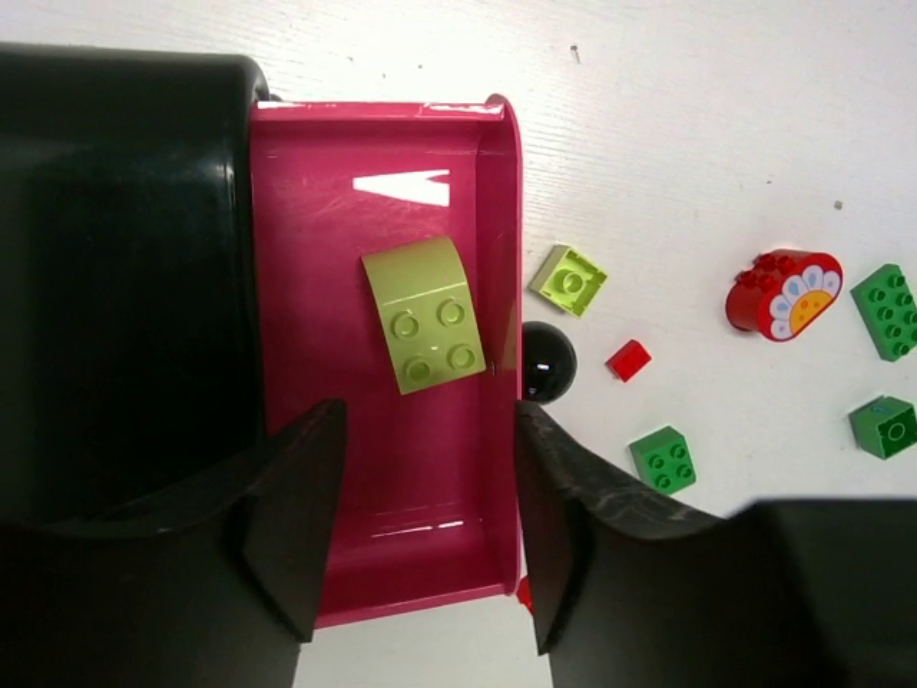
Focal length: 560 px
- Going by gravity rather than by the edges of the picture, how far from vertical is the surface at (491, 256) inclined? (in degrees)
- 11 deg.
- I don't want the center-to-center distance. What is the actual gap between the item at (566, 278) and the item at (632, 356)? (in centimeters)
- 4.1 cm.
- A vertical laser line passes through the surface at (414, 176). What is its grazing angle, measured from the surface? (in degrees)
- 86 deg.
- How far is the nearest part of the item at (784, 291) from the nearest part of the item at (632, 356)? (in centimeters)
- 6.0 cm.
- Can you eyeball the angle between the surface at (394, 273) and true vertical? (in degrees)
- 49 deg.
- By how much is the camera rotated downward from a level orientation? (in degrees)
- 73 deg.
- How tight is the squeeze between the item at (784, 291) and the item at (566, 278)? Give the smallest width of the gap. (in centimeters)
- 9.2 cm.
